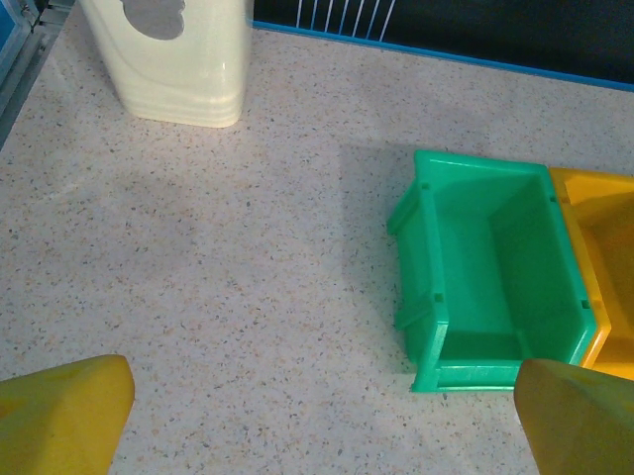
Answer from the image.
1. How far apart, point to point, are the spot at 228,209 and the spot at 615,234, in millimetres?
378 millimetres.
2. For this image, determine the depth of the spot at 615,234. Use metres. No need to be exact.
0.38 metres.
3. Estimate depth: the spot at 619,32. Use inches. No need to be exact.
19 inches.
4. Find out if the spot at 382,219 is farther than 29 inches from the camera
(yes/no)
No.
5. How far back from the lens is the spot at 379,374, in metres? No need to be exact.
0.31 metres.
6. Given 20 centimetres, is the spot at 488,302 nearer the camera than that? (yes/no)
No.
